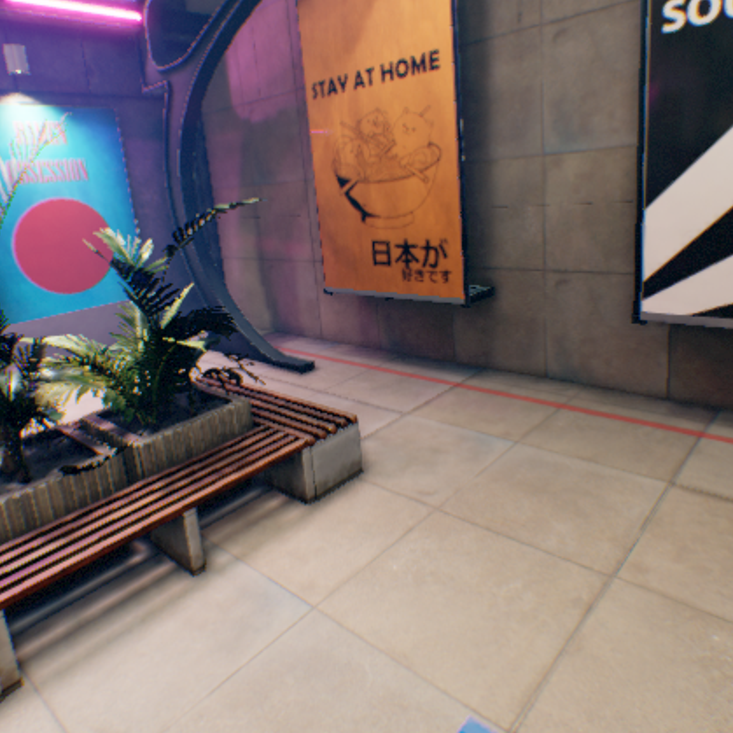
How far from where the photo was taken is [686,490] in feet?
16.7

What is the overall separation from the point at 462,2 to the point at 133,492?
703 cm

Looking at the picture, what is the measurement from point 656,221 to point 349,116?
436 centimetres

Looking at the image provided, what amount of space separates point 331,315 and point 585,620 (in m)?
7.40

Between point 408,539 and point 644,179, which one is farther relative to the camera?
point 644,179

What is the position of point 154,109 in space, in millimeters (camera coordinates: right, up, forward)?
(-4179, 5095, 10487)

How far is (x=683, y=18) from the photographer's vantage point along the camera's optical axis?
4.88 meters

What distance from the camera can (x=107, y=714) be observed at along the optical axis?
11.2ft

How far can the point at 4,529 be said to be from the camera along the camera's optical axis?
4.06 metres

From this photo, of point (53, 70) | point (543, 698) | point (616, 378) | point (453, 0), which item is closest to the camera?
point (543, 698)

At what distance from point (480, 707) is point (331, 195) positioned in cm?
688

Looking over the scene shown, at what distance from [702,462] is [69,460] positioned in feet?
18.7

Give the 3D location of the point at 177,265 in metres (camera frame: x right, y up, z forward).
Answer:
(-3.96, 2.16, 11.45)

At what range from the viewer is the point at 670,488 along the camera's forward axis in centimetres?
513

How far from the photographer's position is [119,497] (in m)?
4.54

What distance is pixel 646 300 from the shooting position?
5884 mm

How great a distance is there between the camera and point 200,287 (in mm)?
10296

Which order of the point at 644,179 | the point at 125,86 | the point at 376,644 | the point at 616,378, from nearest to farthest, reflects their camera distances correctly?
the point at 376,644 → the point at 644,179 → the point at 616,378 → the point at 125,86

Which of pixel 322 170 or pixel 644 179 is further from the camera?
pixel 322 170

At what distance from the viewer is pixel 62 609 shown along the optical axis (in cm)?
428

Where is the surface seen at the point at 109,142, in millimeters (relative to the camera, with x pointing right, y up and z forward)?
(-4745, 4153, 9847)

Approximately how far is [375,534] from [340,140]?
5.65 m

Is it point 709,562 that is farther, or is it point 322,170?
point 322,170
